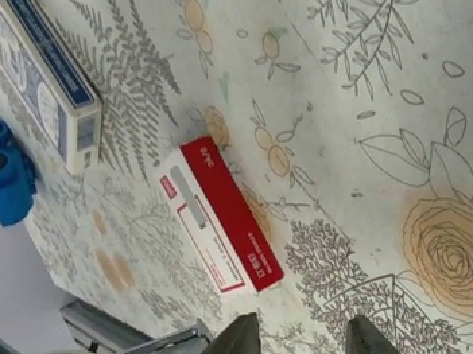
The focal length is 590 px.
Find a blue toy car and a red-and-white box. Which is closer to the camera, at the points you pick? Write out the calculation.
Blue toy car: pixel (3, 166), depth ≈ 46.6 cm
Red-and-white box: pixel (197, 186), depth ≈ 23.7 cm
Depths: 23.7 < 46.6
Answer: red-and-white box
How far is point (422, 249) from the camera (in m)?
0.17
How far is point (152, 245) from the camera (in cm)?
35.6
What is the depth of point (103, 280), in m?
0.50
